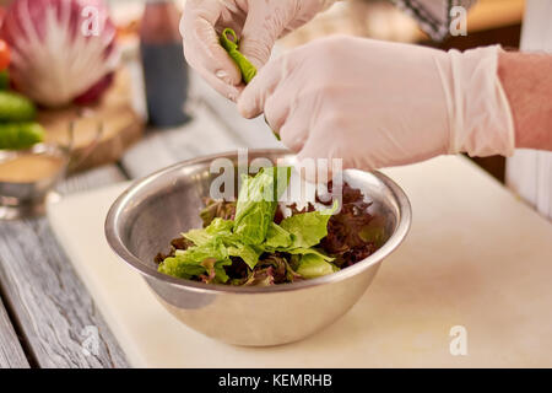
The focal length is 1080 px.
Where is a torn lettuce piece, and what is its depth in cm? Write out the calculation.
Pixel: (259, 203)
Opposite edges: (242, 242), (275, 167)
Apparent size = sqrt((275 - 242)^2 + (242 - 167)^2) = 82 px
True size: about 5.9 cm
Depth = focal length * true size / apparent size = 1080 * 5.9 / 82 = 77.7 cm
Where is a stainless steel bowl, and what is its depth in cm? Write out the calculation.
Pixel: (241, 305)
Opposite edges: (106, 233), (373, 278)
Apparent size = sqrt((373 - 106)^2 + (278 - 233)^2) = 271 px
True size: about 18.8 cm
Depth = focal length * true size / apparent size = 1080 * 18.8 / 271 = 74.9 cm
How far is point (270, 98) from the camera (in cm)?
76.3
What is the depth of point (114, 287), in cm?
85.6
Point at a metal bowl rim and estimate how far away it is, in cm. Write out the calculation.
Pixel: (252, 289)
Opposite edges: (104, 230), (404, 237)
Apparent size = sqrt((404 - 104)^2 + (237 - 230)^2) = 300 px
True size: about 20.8 cm
Depth = focal length * true size / apparent size = 1080 * 20.8 / 300 = 74.9 cm
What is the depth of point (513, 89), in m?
0.74
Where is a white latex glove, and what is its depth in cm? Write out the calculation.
Pixel: (383, 101)
Opposite edges: (241, 96), (508, 108)
Apparent size = sqrt((508 - 241)^2 + (108 - 96)^2) = 267 px
True size: about 18.2 cm
Depth = focal length * true size / apparent size = 1080 * 18.2 / 267 = 73.6 cm
